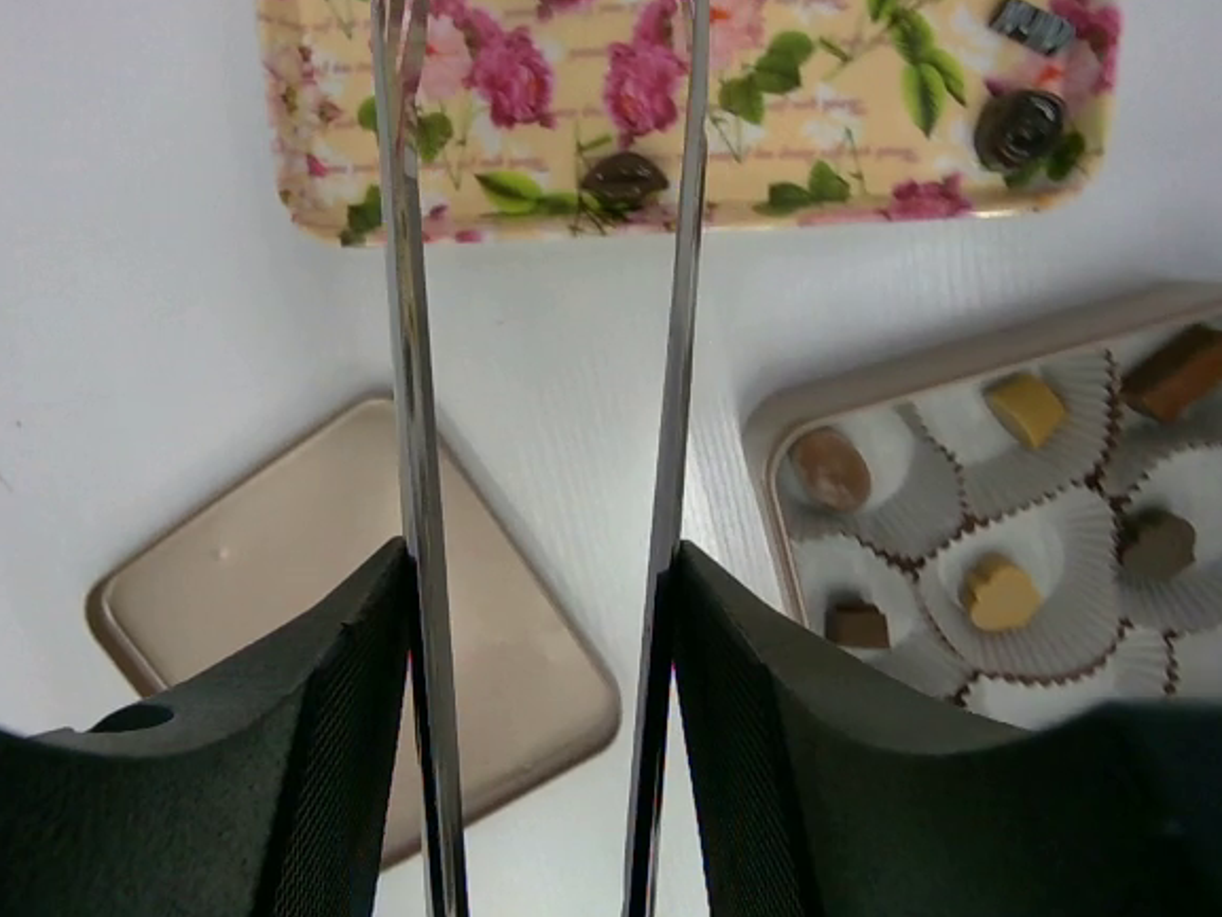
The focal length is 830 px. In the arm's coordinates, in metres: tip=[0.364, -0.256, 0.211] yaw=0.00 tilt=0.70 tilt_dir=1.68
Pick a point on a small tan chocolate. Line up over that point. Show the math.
Small tan chocolate: pixel (833, 471)
Spot straight below the gripper: (589, 424)
Gap right in the picture: about 0.093 m
Gap up in the picture: about -0.013 m
Picture right, in the arm's axes = (cos(yaw), sin(yaw)) = (cos(0.00), sin(0.00)) = (1.000, 0.000)
Picture up, in the arm's axes = (-sin(yaw), cos(yaw)) = (0.000, 1.000)
Move = gap right * picture right + gap up * picture up = 0.093 * (1.000, 0.000) + (-0.013) * (0.000, 1.000) = (0.093, -0.013) m
Target = tip + move = (0.364, -0.256) + (0.093, -0.013) = (0.457, -0.269) m
Length of the move = sqrt(0.093^2 + (-0.013)^2) = 0.094 m
Lined up before the move (within 0.02 m)? 0.094 >= 0.02, so no
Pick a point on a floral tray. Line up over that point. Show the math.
Floral tray: pixel (860, 62)
Spot straight below the gripper: (589, 424)
Gap right in the picture: about 0.097 m
Gap up in the picture: about 0.133 m
Picture right, in the arm's axes = (cos(yaw), sin(yaw)) = (cos(0.00), sin(0.00)) = (1.000, 0.000)
Picture up, in the arm's axes = (-sin(yaw), cos(yaw)) = (0.000, 1.000)
Move = gap right * picture right + gap up * picture up = 0.097 * (1.000, 0.000) + 0.133 * (0.000, 1.000) = (0.097, 0.133) m
Target = tip + move = (0.364, -0.256) + (0.097, 0.133) = (0.461, -0.123) m
Length of the move = sqrt(0.097^2 + 0.133^2) = 0.165 m
Lined up before the move (within 0.02 m)? 0.165 >= 0.02, so no
